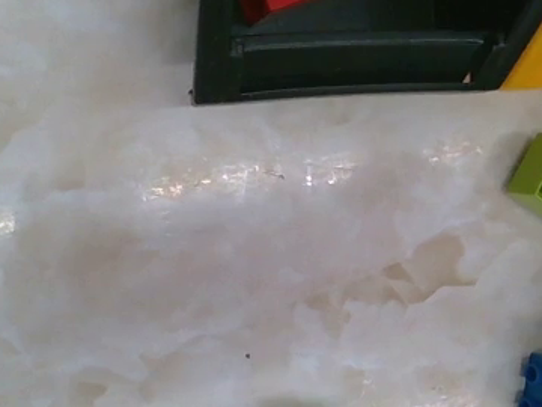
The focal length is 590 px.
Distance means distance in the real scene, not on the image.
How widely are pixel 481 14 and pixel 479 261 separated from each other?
0.111 meters

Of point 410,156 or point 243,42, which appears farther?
point 410,156

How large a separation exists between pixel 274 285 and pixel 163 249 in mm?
48

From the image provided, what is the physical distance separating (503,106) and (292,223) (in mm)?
112

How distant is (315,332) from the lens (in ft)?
0.826

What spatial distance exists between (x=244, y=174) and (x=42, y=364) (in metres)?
0.105

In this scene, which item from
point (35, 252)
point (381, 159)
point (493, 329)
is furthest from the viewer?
point (493, 329)

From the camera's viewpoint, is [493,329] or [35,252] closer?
[35,252]

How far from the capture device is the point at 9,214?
0.217 meters

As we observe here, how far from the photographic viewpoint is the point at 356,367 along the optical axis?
25.8cm

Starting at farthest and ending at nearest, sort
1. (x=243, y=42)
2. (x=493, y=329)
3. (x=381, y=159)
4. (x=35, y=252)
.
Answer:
(x=493, y=329)
(x=381, y=159)
(x=35, y=252)
(x=243, y=42)

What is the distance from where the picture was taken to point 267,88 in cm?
20.4

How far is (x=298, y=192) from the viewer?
245mm

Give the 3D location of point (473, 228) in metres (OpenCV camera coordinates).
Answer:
(0.091, 0.011, 0.267)

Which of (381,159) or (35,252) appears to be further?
(381,159)

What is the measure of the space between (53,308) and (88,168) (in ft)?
0.177

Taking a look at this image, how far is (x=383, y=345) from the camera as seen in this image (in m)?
0.260

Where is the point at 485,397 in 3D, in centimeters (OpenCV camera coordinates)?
(9.9, 8.9, 27.6)

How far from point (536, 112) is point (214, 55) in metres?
0.166

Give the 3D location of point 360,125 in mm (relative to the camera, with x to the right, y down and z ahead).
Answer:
(38, -33, 249)

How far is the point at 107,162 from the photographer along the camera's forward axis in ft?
0.736

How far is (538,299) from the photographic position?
10.99 inches

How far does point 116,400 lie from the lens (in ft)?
0.764
